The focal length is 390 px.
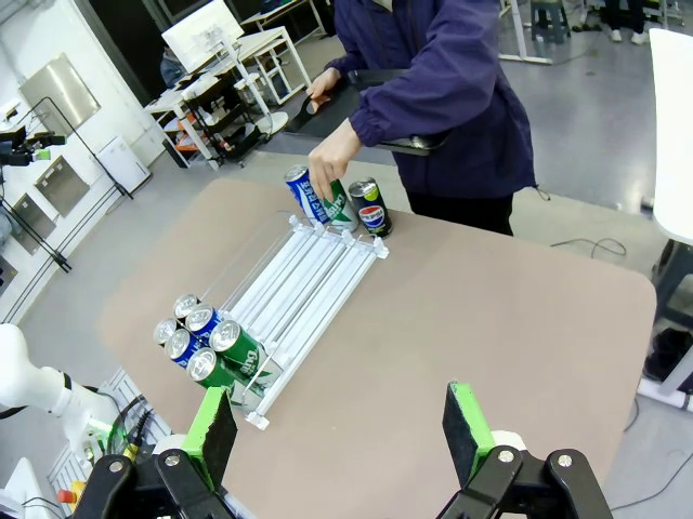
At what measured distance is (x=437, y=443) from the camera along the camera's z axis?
475mm

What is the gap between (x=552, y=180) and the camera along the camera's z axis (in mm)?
1813

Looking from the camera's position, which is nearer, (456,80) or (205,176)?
(456,80)

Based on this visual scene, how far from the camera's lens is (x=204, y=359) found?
1.696 ft

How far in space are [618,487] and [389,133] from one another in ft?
4.24

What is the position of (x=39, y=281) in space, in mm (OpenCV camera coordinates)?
(-3227, 105, 3208)

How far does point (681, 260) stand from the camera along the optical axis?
956 millimetres

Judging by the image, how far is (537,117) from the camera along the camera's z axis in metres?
2.15

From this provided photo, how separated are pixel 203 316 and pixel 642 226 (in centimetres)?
183.0

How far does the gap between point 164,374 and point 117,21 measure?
165.86 inches

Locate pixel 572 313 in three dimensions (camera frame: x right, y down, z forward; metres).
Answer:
(0.325, 0.060, 0.510)

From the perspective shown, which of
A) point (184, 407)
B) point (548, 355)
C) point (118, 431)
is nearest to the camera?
point (548, 355)

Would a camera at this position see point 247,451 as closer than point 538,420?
No

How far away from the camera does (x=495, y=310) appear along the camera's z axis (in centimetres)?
56.2

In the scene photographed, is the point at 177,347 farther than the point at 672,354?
No

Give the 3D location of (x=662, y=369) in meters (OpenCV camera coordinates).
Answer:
(1.105, 0.345, 1.046)

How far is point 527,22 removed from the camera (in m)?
3.11

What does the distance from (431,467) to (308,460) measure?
178 millimetres

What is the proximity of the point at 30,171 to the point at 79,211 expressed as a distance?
72.1 cm

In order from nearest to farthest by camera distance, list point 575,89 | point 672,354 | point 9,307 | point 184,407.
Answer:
point 184,407 → point 672,354 → point 575,89 → point 9,307

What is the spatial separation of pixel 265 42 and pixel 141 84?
5.996 ft

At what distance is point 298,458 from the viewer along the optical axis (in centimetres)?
52.8

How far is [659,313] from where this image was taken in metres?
1.16
